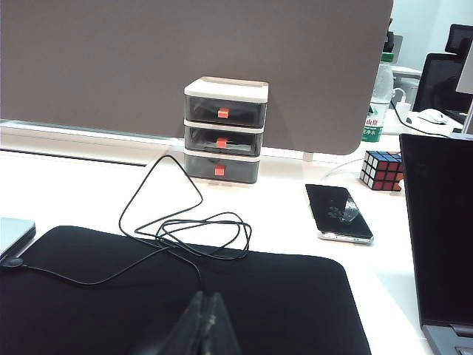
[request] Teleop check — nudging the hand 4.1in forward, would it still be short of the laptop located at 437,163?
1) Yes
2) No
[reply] 1) Yes
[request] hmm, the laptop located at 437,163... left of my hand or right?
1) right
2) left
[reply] 1) right
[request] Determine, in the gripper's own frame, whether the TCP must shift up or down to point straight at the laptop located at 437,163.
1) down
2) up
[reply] 1) down
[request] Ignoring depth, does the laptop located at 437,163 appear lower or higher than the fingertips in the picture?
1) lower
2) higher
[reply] 2) higher
